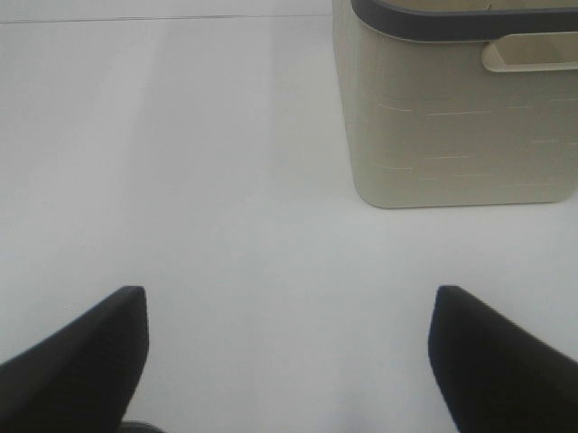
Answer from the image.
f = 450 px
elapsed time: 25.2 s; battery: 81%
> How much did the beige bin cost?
The photo can't tell me what the bin cost.
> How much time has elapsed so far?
25.2 s
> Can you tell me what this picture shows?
A beige container with a dark rim sits at the top right of a mostly empty white surface, with dark gripper fingers at the lower corners.
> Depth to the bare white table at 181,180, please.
50.3 cm
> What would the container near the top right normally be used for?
Holding or storing things
